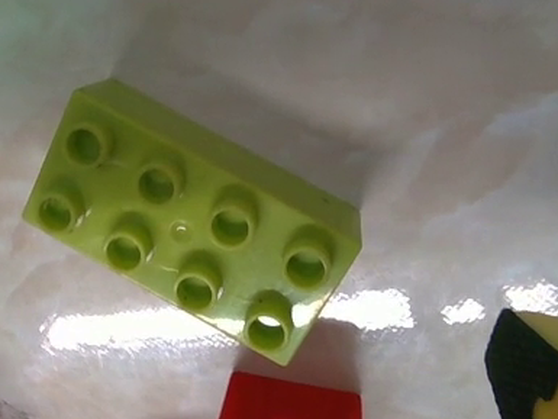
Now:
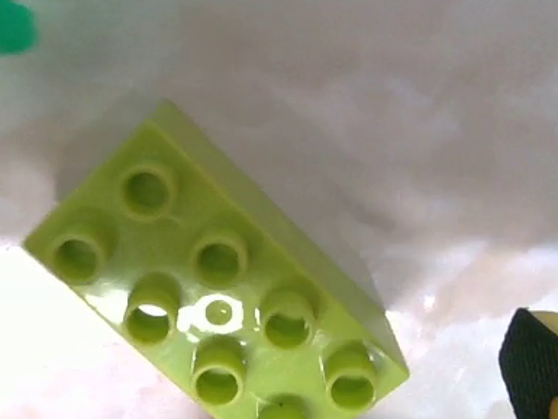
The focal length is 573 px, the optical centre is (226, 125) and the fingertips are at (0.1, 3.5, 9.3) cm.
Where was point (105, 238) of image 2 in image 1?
[69, 192]
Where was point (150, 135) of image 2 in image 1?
[78, 101]
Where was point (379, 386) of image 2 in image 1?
[333, 262]
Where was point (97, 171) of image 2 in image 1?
[52, 141]
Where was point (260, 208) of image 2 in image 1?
[199, 140]
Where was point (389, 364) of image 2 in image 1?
[340, 240]
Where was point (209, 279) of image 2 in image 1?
[155, 203]
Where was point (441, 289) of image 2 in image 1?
[410, 182]
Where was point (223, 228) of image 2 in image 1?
[152, 158]
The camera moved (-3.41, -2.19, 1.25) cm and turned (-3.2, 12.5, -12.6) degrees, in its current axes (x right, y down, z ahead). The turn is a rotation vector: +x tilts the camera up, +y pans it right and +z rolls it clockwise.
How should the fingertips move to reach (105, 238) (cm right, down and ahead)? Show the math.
Match in image 1: (69, 192)
Lens distortion: small
With the camera's turn undone = (69, 192) rotated by (3.2, -12.5, 12.6) degrees = (-83, 111)
Shift in x = -83 - 105 = -188 px
Pixels from centre = -83 - 226 = -309 px
Depth = (focal length · move right - pixels from centre · move ahead) / shift = (573 · (-3.41) - (-309) · 1.25) / (-188) = (-1953.93 - (-386.25)) / (-188) = -1567.68 / (-188) = 8.3 cm
Right of the camera = (x - centre x) · depth / focal length = (105 - 226) · 8.3 / 573 = -1.8 cm
Down from the camera = (y - centre y) · depth / focal length = (238 - 125) · 8.3 / 573 = 1.6 cm
From the fingertips = (right, down, depth) - fingertips = (-1.8, 1.6, 8.3) - (0.1, 3.5, 9.3) = (-1.9, -1.9, -1.0) cm
Between the fingers? no
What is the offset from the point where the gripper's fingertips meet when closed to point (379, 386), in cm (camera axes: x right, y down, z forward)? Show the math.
Match in image 1: (333, 262)
Lens distortion: small
With the camera's turn undone = (333, 262) rotated by (3.2, -12.5, 12.6) degrees = (179, 233)
Shift in x = 179 - 379 = -200 px
Pixels from centre = 179 - 226 = -47 px
Depth = (focal length · move right - pixels from centre · move ahead) / shift = (573 · (-3.41) - (-47) · 1.25) / (-200) = (-1953.93 - (-58.75)) / (-200) = -1895.18 / (-200) = 9.5 cm
Right of the camera = (x - centre x) · depth / focal length = (379 - 226) · 9.5 / 573 = 2.5 cm
Down from the camera = (y - centre y) · depth / focal length = (386 - 125) · 9.5 / 573 = 4.3 cm
From the fingertips = (right, down, depth) - fingertips = (2.5, 4.3, 9.5) - (0.1, 3.5, 9.3) = (2.4, 0.8, 0.2) cm
Between the fingers? maybe
